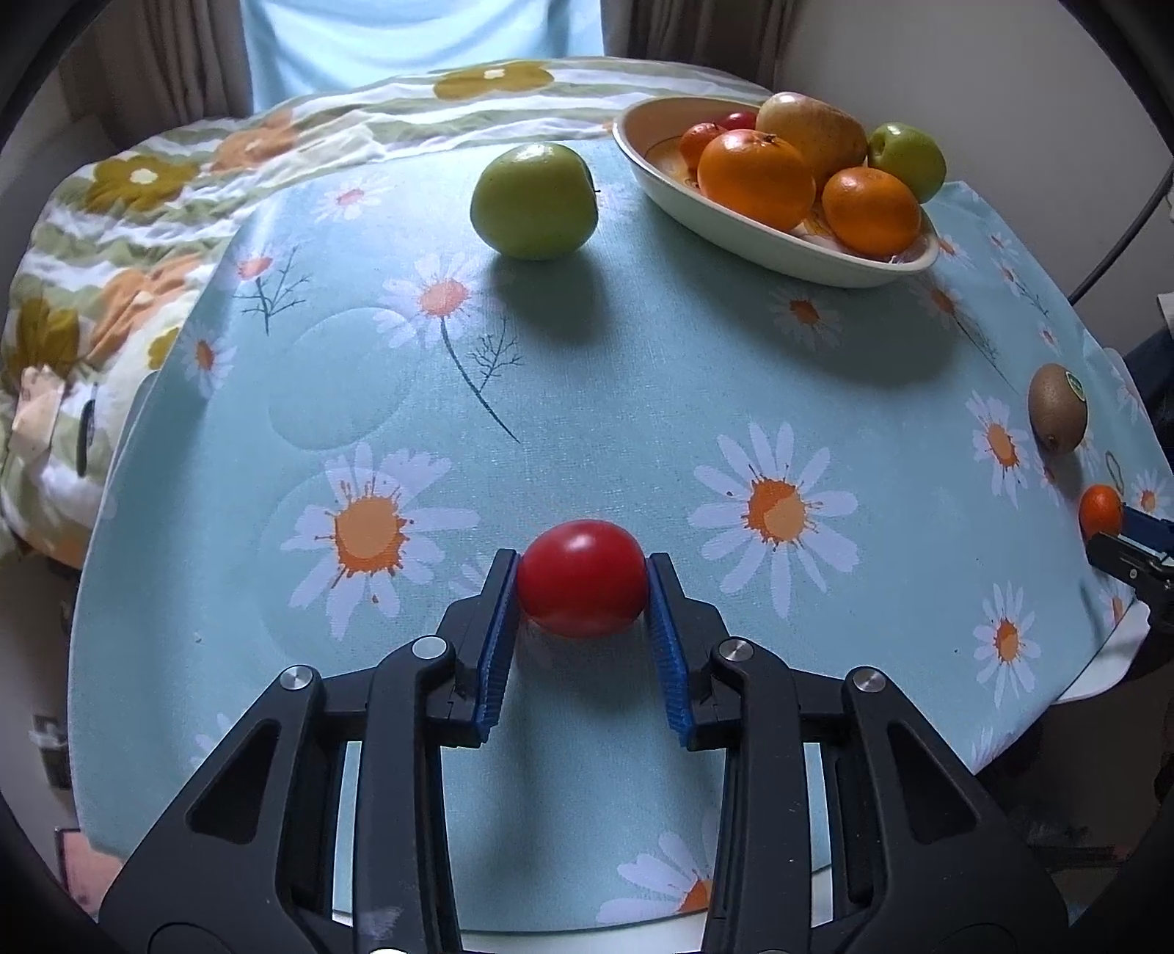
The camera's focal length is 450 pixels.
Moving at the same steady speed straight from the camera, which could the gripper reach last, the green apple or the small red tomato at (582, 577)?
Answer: the green apple
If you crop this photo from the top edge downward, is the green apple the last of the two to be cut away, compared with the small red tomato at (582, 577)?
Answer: no
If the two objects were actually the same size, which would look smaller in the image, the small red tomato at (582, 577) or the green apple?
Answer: the green apple
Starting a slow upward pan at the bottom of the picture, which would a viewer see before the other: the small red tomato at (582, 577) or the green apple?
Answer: the small red tomato
